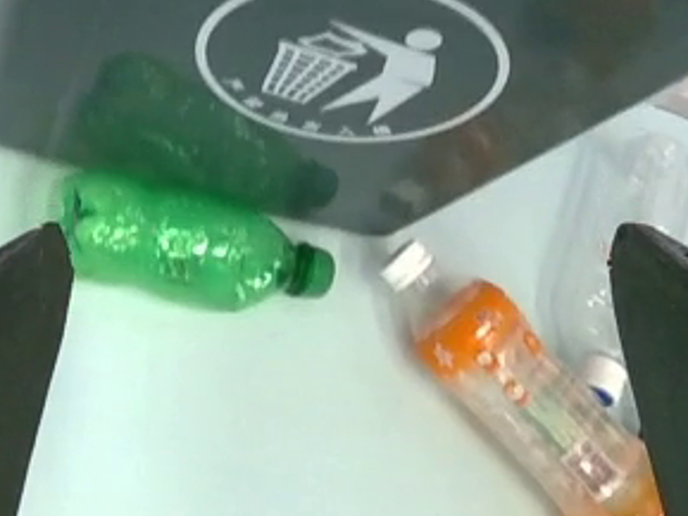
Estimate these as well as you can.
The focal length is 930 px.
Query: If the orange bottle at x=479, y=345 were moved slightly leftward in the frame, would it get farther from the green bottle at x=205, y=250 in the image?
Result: No.
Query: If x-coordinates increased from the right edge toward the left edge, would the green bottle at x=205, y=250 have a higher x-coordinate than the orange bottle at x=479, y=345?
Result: Yes.
